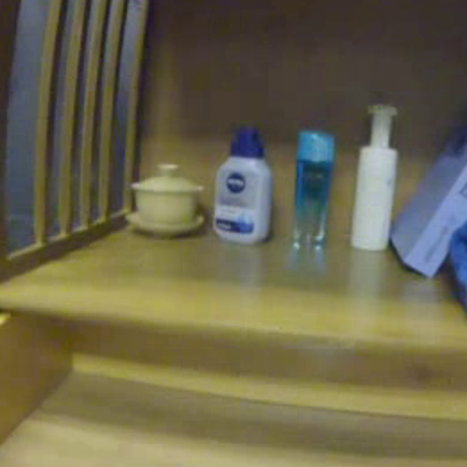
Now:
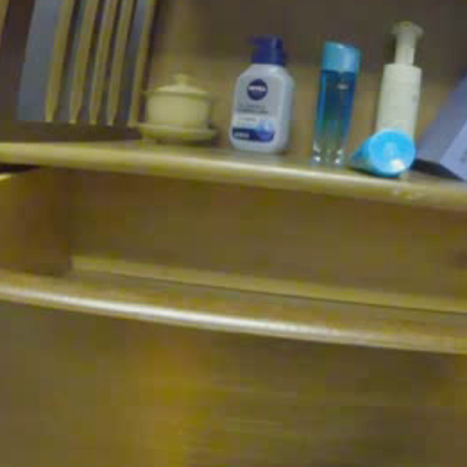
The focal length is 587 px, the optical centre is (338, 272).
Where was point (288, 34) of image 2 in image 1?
[266, 118]
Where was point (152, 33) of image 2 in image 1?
[139, 114]
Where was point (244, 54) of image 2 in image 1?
[224, 142]
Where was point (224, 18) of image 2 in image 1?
[206, 95]
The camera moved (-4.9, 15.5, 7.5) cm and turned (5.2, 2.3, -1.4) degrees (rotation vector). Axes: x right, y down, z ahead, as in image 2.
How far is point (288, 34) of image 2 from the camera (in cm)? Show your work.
In image 1: (266, 118)
Lens distortion: too large to triangulate
Estimated depth ~ 64.2 cm
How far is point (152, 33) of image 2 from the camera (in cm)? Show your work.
In image 1: (139, 114)
Lens distortion: too large to triangulate
Estimated depth ~ 63.6 cm
